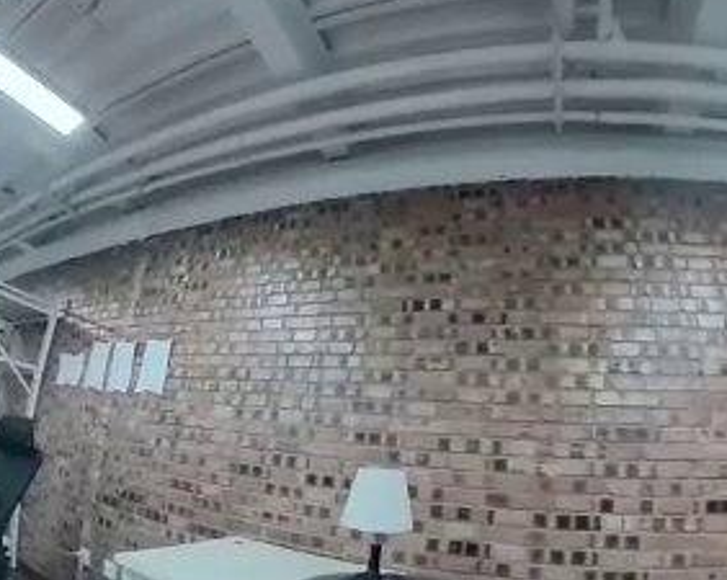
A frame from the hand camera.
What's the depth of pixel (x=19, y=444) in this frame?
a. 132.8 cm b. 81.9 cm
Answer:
a. 132.8 cm
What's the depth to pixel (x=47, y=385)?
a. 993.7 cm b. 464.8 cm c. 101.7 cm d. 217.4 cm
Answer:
d. 217.4 cm
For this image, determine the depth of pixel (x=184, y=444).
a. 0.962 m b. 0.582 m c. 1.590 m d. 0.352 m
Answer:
c. 1.590 m
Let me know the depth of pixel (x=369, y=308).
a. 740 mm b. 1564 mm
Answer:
b. 1564 mm
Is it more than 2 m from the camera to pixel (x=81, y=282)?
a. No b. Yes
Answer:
b. Yes
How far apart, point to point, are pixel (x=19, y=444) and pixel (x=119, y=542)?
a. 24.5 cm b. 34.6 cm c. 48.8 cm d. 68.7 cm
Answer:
d. 68.7 cm
